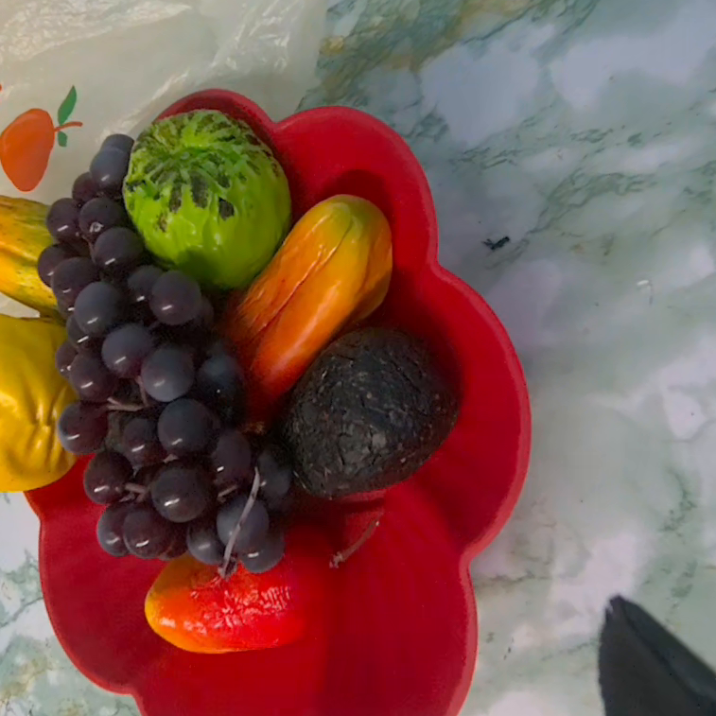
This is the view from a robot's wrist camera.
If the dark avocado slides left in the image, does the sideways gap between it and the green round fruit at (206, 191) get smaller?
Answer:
yes
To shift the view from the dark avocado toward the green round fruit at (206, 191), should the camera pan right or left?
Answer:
left
